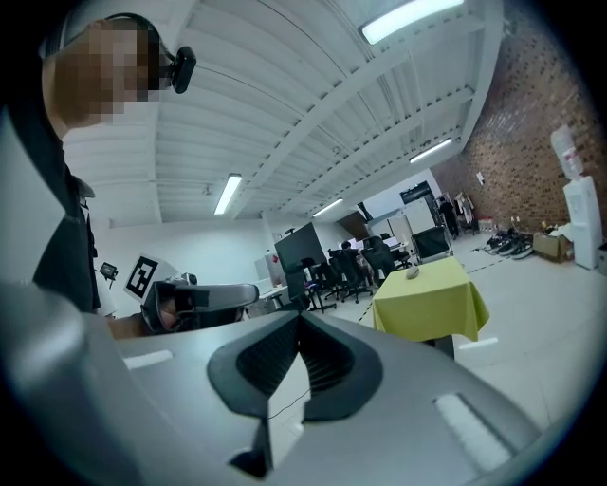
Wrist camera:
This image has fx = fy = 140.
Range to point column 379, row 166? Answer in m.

3.52 meters.

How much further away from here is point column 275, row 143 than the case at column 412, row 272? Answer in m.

1.03 meters.

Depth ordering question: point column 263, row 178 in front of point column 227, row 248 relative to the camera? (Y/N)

Y.

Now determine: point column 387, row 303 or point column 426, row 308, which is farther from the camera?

Point column 387, row 303.

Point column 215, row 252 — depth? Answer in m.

2.94 meters.

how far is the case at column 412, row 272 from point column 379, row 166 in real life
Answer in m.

3.78 meters.

